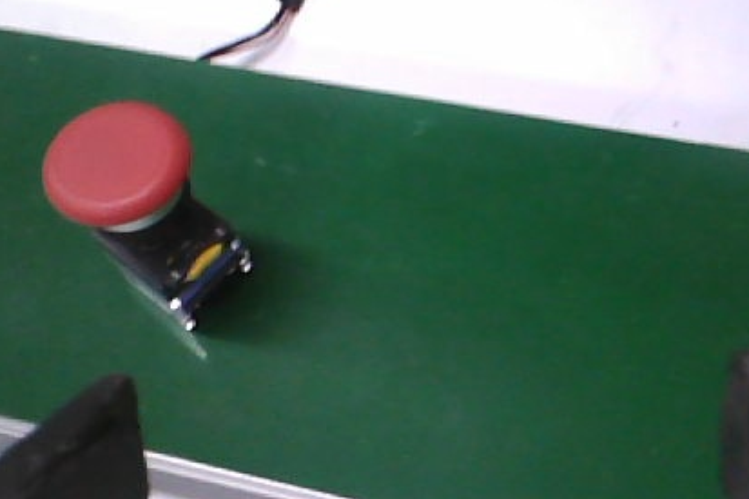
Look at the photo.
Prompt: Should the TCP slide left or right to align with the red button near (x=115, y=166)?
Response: Confirmed: left.

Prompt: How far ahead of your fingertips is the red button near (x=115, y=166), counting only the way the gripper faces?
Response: 112 mm in the pointing direction.

